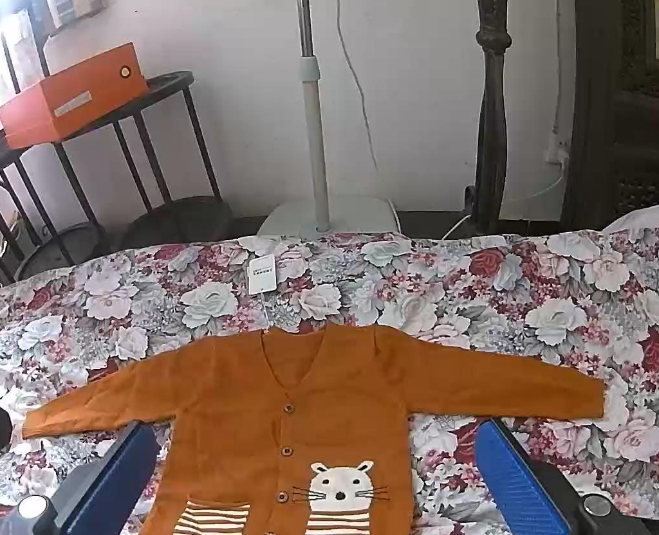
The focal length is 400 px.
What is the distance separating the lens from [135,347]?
577mm

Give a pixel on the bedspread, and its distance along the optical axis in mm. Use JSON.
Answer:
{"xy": [573, 324], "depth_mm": 505}

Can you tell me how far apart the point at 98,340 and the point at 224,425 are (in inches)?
11.31

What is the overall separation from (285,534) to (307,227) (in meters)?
0.75

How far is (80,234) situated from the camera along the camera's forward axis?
1.12m

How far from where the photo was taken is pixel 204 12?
807mm

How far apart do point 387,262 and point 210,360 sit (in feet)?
1.05

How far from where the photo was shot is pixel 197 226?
100.1cm

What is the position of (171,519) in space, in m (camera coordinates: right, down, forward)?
(-0.182, 0.284, 0.359)

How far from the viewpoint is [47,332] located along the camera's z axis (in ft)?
1.88

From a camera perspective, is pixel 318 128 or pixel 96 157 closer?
pixel 318 128

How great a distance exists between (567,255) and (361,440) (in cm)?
45.5

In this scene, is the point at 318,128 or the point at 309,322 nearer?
the point at 309,322

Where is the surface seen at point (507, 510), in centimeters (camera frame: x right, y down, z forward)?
(5.0, 6.5, 8.6)

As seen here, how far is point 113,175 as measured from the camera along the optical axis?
42.50 inches

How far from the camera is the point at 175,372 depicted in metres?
0.54

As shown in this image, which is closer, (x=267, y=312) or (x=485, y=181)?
(x=267, y=312)

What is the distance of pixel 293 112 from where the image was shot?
963 mm
